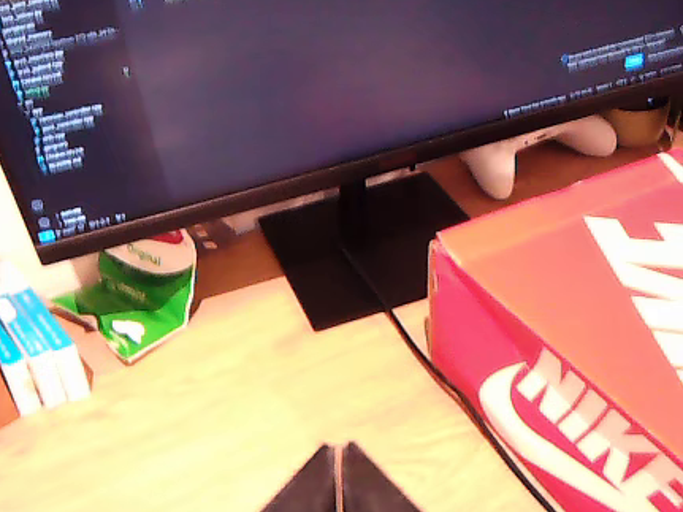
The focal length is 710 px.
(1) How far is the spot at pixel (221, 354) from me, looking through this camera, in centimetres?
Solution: Maybe 57.4 cm.
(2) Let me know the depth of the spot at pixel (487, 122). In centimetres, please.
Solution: About 57.8 cm.
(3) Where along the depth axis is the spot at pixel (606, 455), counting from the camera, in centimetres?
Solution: That's 38.5 cm.
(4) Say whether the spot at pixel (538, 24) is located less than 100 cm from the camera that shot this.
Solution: yes
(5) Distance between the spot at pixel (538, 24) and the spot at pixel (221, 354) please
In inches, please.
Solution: I get 13.7 in.
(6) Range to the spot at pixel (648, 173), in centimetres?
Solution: The depth is 52.9 cm.
